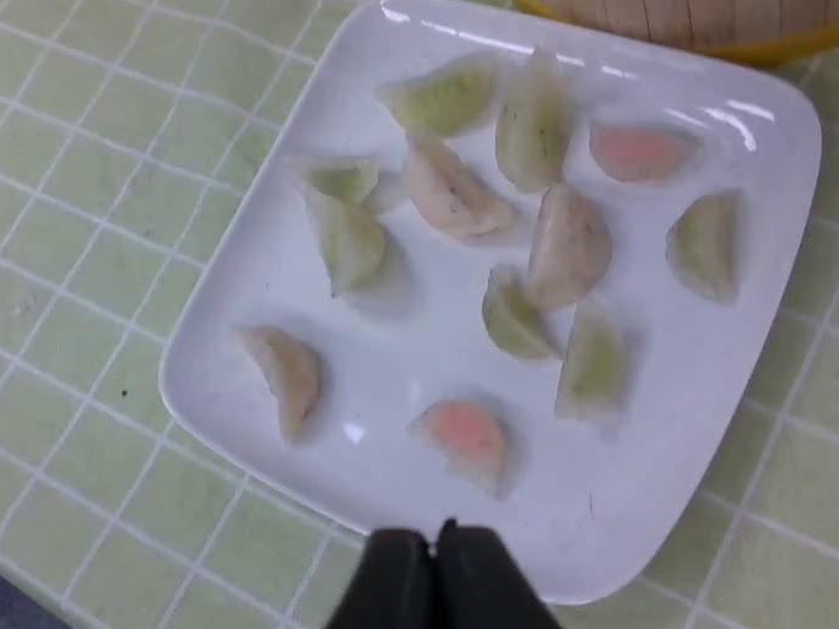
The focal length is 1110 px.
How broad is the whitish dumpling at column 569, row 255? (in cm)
I'd say 3.3cm.
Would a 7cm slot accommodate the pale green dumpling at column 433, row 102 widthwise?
yes
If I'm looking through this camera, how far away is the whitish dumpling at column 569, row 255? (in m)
Maybe 0.471m.
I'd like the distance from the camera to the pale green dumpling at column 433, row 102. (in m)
I'd estimate 0.507m.
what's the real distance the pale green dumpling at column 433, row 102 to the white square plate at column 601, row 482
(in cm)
approx 18.8cm
